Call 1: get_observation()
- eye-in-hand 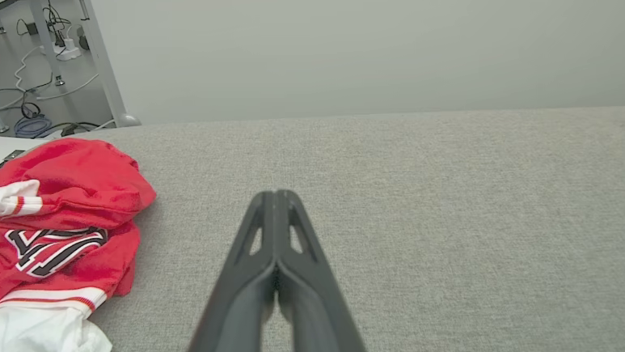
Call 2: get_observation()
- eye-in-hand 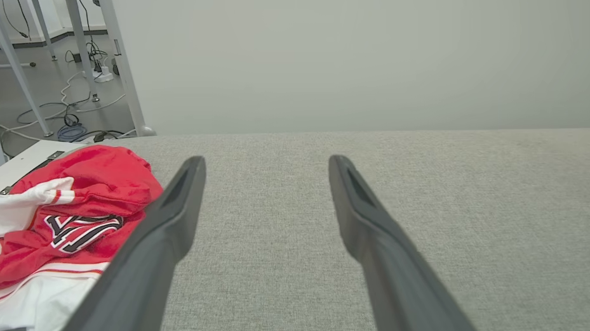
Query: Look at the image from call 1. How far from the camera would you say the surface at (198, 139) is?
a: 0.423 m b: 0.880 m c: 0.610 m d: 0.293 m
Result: a
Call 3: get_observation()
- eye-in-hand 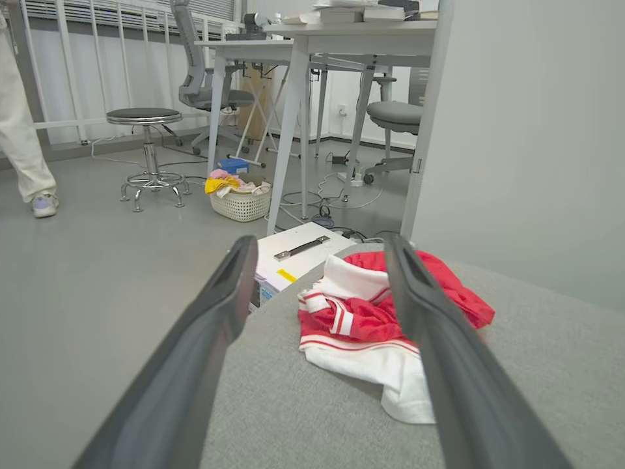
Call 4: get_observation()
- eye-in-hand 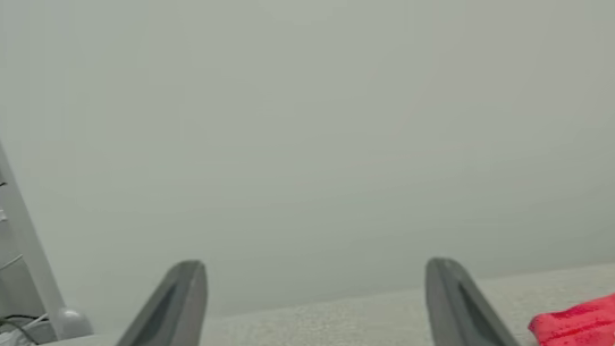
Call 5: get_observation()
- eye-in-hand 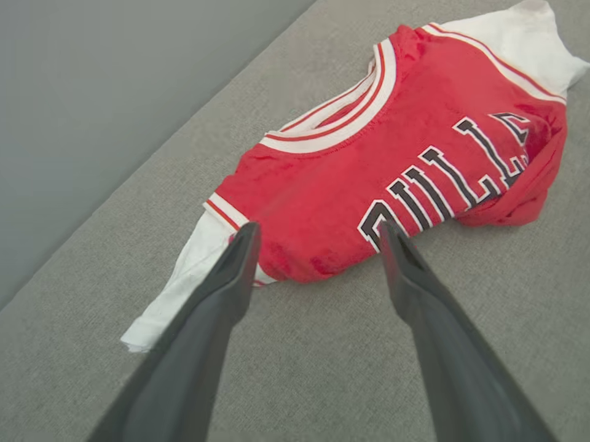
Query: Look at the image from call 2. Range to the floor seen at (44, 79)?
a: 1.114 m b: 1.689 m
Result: b
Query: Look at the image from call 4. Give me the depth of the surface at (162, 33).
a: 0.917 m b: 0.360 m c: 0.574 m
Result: c
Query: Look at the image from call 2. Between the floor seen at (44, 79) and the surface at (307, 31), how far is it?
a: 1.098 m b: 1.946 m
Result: b
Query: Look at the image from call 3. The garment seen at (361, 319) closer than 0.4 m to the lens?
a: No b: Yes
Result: b
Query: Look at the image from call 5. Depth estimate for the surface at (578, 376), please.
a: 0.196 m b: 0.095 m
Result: a
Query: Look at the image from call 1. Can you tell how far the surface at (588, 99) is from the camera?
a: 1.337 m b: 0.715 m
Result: b
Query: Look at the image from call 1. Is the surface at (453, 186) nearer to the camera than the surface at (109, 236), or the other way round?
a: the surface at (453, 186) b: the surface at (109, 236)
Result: b
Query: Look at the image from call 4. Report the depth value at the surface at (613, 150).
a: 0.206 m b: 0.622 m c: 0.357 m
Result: b
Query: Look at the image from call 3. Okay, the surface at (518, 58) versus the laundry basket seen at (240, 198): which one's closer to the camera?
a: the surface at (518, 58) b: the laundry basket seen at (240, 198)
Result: a
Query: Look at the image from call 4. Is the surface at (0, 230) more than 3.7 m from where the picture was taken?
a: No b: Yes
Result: a
